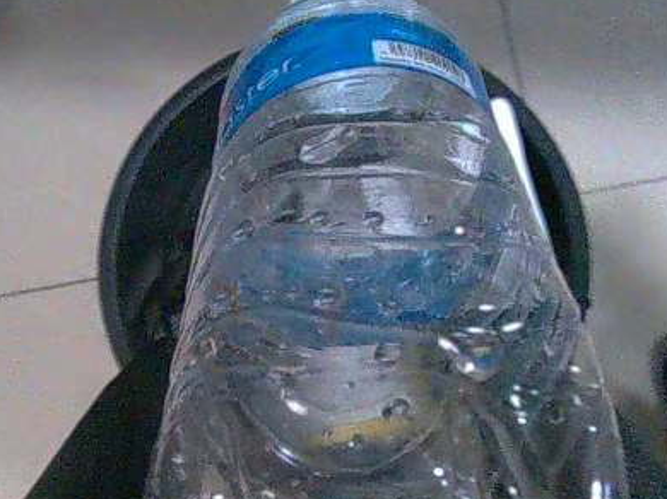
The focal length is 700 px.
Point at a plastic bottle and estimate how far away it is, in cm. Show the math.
Pixel: (401, 317)
Endpoints: (185, 308), (603, 389)
Size in the image = √((603 − 185)² + (389 − 308)²) = 426 px
Physical size ≈ 4.9 cm
Distance from the camera = focal length × physical size ÷ size in the image = 700 × 4.9 ÷ 426 = 8.1 cm
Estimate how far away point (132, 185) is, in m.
0.370
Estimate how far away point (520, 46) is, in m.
0.613
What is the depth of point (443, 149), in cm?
10.3
